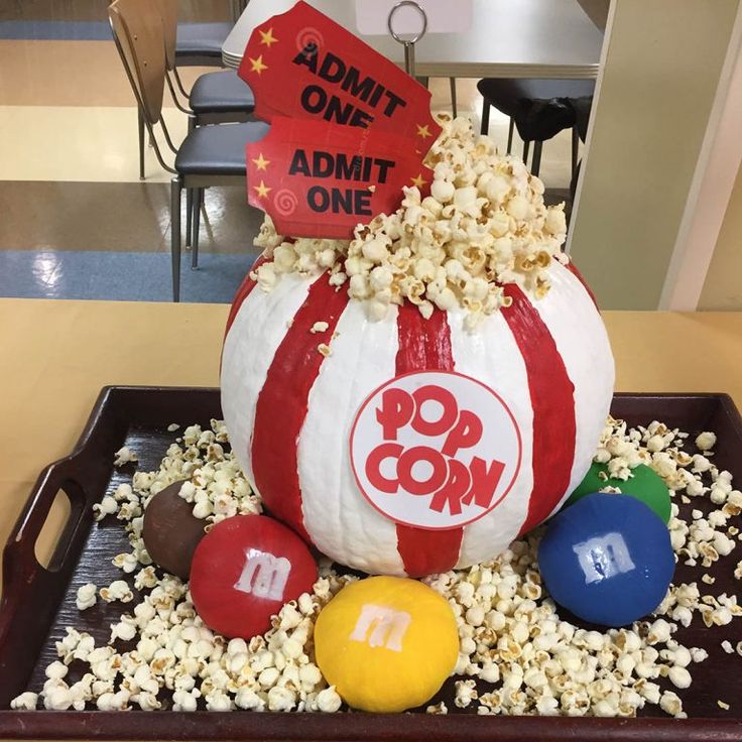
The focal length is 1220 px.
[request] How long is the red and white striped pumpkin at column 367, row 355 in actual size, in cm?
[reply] 26.1 cm
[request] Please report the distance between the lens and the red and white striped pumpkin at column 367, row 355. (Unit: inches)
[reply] 31.5 in
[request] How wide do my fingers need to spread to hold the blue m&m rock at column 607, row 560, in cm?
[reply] 9.2 cm
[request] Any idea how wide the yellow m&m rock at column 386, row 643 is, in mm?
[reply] 90 mm
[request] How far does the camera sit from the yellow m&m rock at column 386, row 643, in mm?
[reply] 802 mm
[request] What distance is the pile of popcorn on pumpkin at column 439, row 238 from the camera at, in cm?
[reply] 78.7 cm
